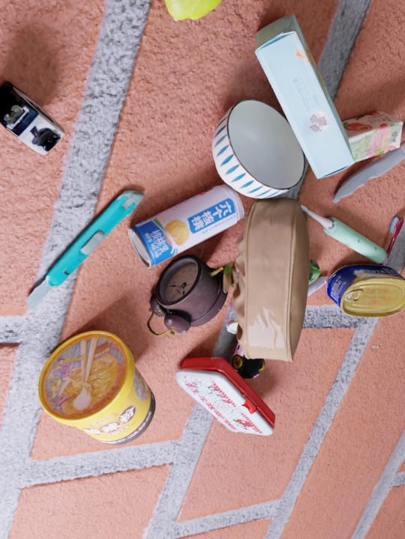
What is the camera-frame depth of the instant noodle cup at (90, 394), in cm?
85.3
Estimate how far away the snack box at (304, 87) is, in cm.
79.2
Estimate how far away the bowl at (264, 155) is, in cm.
81.2
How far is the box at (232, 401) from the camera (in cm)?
102.0
